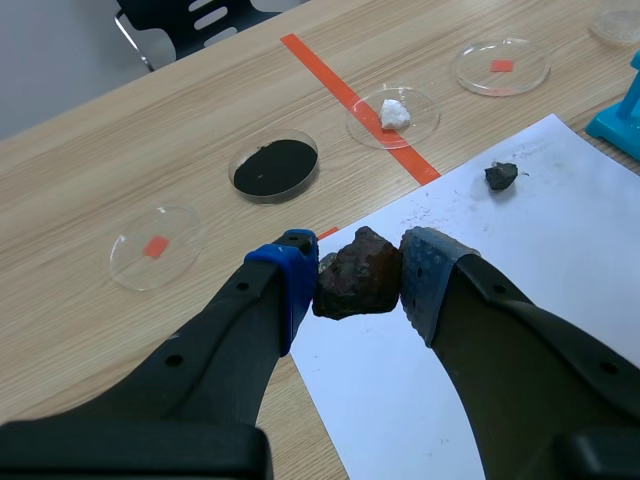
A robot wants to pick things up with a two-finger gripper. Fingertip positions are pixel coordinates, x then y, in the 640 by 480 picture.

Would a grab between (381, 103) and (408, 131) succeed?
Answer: Yes

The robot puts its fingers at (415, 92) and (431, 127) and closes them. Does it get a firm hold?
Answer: No

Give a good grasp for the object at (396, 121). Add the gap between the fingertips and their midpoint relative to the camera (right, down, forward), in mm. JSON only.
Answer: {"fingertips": [[370, 119], [419, 114]], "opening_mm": 48, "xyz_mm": [70, -129, 387]}

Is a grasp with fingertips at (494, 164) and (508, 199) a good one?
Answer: Yes

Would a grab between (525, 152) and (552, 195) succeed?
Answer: No

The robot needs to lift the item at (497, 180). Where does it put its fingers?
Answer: [[475, 191], [528, 172]]

